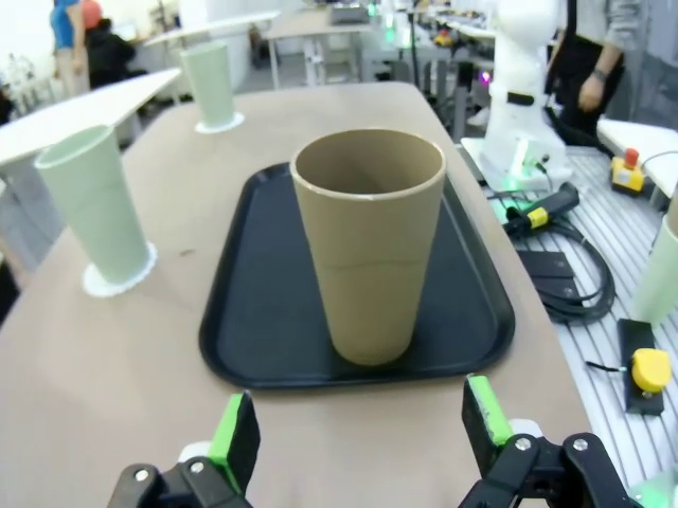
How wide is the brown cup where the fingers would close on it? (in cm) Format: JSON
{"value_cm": 7.4}
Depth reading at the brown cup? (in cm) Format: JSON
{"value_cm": 19.5}
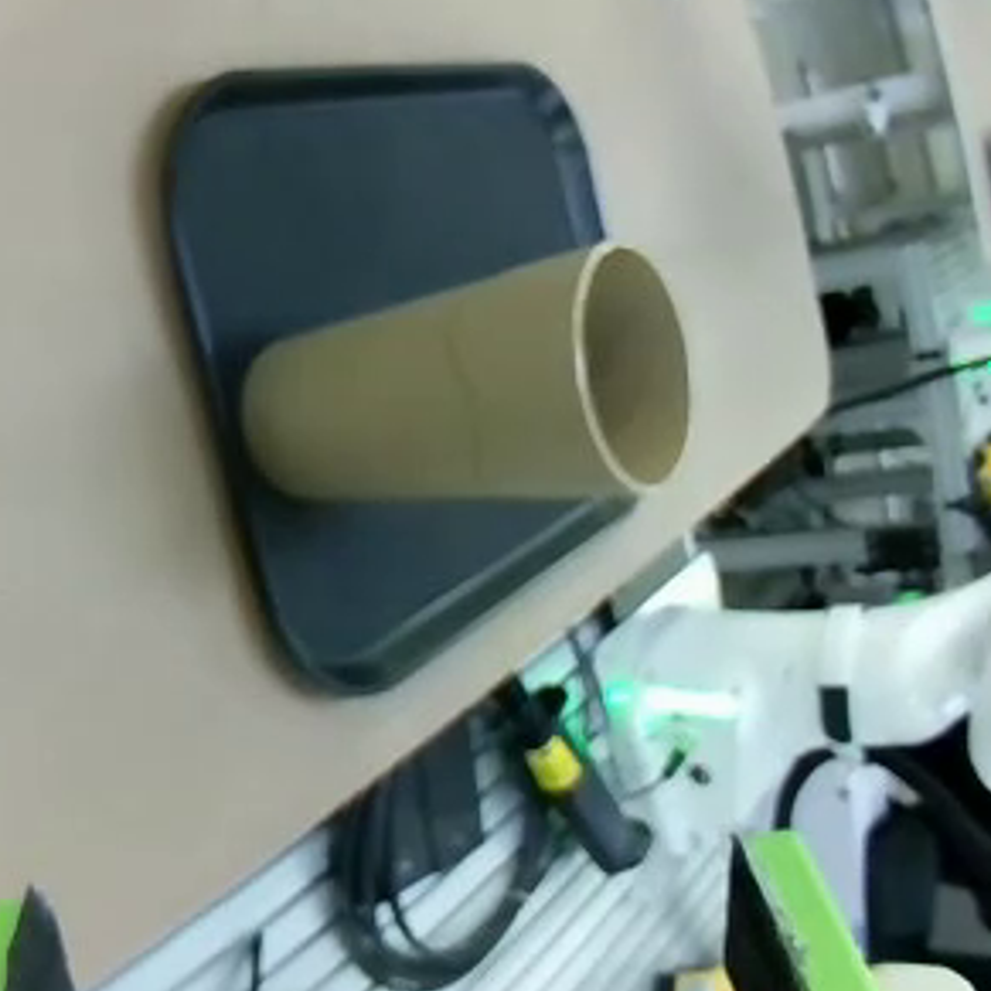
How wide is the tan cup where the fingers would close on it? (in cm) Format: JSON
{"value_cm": 7.4}
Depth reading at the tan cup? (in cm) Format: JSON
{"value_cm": 40.3}
